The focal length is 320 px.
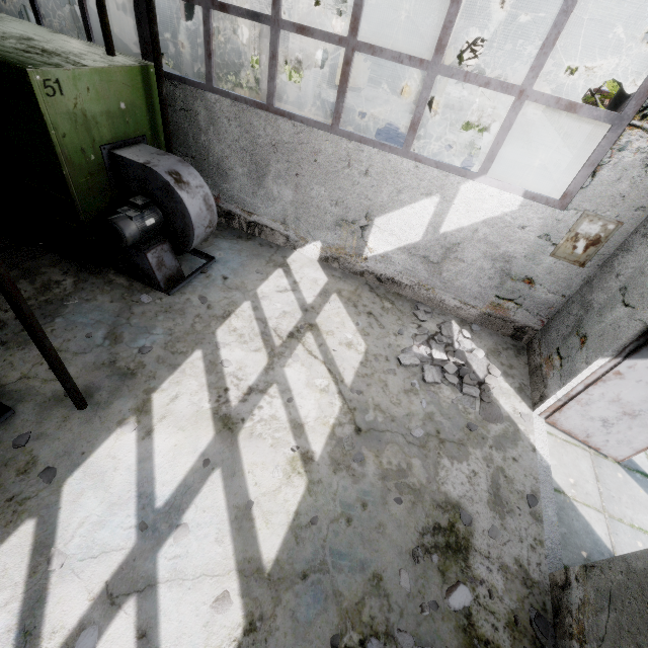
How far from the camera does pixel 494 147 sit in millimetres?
5023

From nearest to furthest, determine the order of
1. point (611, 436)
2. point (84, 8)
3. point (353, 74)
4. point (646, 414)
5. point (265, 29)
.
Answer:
point (646, 414), point (611, 436), point (84, 8), point (265, 29), point (353, 74)

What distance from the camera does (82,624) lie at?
284cm

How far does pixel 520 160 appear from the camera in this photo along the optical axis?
18641 millimetres

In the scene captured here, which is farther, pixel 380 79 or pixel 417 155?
pixel 380 79

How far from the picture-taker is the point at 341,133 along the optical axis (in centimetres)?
573

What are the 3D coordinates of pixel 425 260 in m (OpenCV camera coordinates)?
(2.05, -1.27, 6.52)

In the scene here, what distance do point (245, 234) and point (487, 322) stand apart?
5783mm

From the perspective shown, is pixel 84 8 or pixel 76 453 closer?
pixel 76 453

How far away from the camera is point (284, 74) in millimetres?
22844

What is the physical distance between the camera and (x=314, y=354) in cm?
550

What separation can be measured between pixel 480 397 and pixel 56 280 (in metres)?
7.53

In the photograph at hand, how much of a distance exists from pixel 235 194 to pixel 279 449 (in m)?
5.65

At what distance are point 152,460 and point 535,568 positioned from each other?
4.72 meters

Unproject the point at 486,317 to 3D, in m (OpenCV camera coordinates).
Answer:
(3.39, -0.14, 6.77)

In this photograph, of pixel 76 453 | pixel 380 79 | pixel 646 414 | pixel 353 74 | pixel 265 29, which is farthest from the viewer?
pixel 380 79

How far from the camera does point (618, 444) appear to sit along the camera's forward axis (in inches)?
196

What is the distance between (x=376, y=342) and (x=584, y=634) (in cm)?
419

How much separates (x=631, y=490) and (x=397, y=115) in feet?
75.8

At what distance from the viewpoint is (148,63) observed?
17.0 feet

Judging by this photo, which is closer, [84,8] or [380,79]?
[84,8]

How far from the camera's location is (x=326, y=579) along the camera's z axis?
133 inches

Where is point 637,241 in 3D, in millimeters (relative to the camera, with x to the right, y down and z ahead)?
(4602, -1212, 4758)
